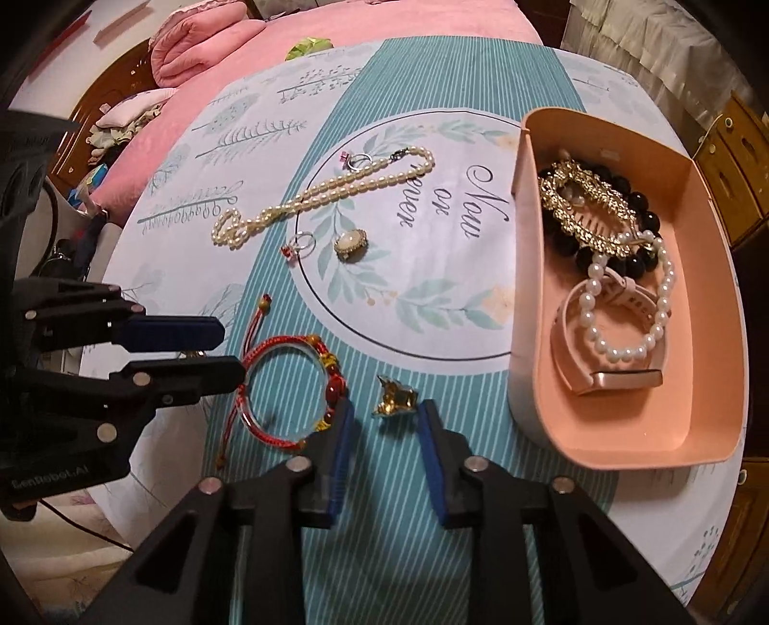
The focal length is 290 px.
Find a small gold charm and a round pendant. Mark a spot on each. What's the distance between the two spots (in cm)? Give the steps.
Small gold charm: at (399, 400), depth ≈ 12.3 cm
Round pendant: at (351, 242), depth ≈ 15.8 cm
Gap in the image plane ≈ 8.3 cm
Depth gap = 15.8 − 12.3 = 3.5 cm
Straight-line distance = √(gap in the image plane² + depth gap²) = √(8.3² + 3.5²) = 9.0 cm
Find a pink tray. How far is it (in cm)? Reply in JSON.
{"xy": [570, 419], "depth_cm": 11.3}
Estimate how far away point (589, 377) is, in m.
0.097
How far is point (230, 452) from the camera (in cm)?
14.5
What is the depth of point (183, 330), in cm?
12.1
